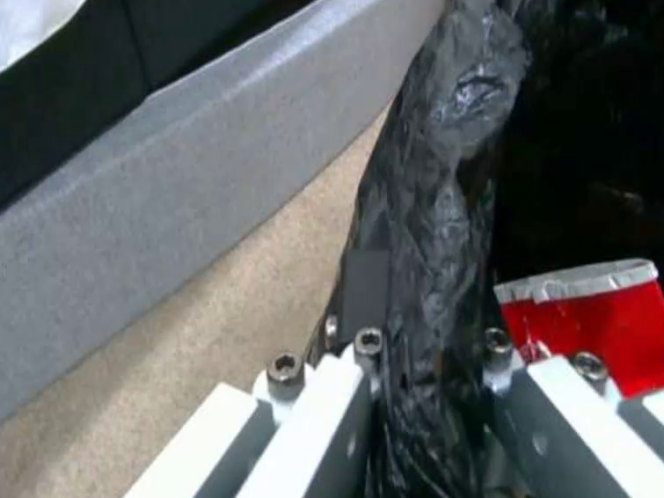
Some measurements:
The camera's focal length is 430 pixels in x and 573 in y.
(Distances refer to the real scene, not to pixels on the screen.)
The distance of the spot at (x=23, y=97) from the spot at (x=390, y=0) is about 0.46 m.
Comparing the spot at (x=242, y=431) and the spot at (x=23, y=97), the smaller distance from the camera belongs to the spot at (x=242, y=431).
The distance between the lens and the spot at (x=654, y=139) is 0.20 m.
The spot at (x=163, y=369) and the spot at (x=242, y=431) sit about 0.47 m from each other.
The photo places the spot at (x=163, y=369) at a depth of 0.51 m.
